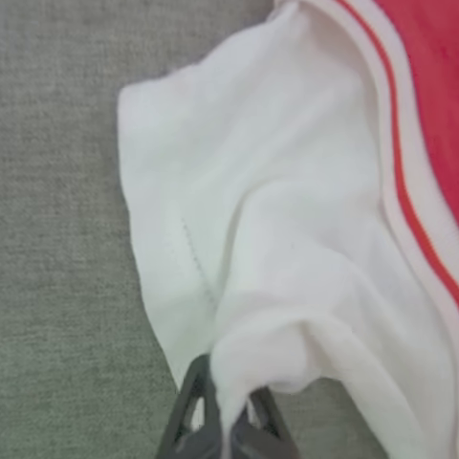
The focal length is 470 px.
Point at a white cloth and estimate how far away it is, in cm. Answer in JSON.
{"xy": [291, 148], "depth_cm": 12.0}
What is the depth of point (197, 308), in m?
0.117
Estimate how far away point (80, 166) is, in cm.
11.9
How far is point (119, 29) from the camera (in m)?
0.124
